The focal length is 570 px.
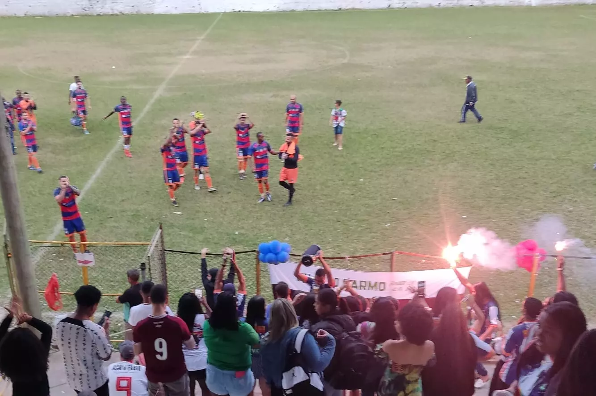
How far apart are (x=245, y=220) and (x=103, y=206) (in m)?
3.35

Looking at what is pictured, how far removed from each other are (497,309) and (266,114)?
14294 millimetres

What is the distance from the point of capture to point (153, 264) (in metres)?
8.34

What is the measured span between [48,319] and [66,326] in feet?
14.8

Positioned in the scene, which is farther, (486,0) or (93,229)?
(486,0)

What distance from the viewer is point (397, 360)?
14.4 feet

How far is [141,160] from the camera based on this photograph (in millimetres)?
15617

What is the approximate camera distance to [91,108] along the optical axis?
20.6 m

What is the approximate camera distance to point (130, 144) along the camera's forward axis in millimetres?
16906

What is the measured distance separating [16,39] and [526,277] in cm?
3290

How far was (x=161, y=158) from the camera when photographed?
15.8 metres

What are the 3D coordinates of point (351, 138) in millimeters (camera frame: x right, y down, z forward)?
(1599, -1787, 17125)

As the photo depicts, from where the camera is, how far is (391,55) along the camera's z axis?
95.5ft

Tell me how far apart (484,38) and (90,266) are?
95.1 feet

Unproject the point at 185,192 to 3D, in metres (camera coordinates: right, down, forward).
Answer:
(-2.65, -0.12, 13.51)

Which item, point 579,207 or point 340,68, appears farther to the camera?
point 340,68

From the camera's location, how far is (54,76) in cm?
2566

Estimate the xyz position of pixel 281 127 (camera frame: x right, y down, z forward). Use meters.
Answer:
(-0.54, -2.27, 18.31)

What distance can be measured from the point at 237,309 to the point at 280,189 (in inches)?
301

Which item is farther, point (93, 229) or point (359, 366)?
point (93, 229)

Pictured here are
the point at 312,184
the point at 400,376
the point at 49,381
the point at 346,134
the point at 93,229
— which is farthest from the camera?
the point at 346,134

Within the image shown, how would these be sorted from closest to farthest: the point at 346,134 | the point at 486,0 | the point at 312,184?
the point at 312,184 → the point at 346,134 → the point at 486,0

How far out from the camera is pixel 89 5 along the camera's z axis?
41.5 meters
